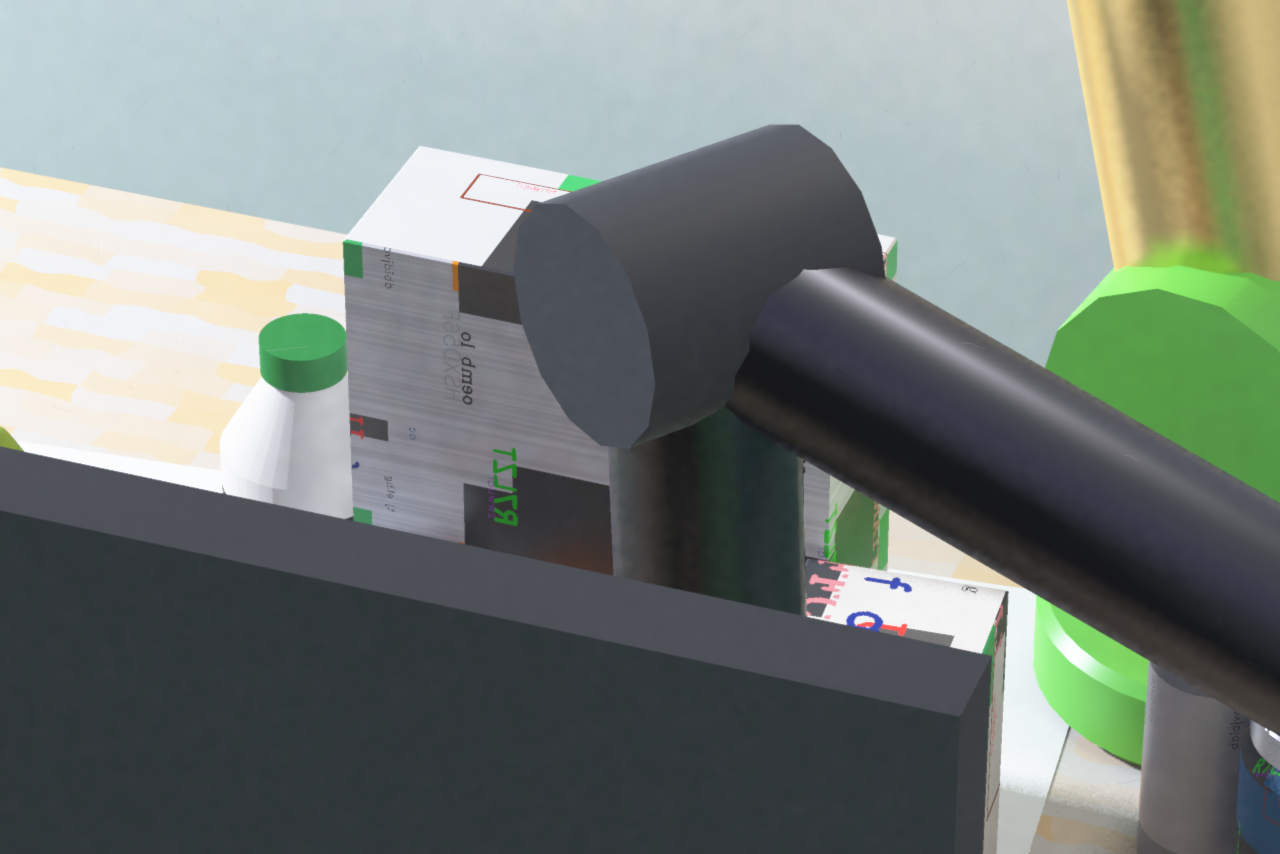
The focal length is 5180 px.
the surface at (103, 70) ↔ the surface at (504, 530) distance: 61cm.
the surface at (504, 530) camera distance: 171cm.
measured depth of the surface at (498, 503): 171cm.
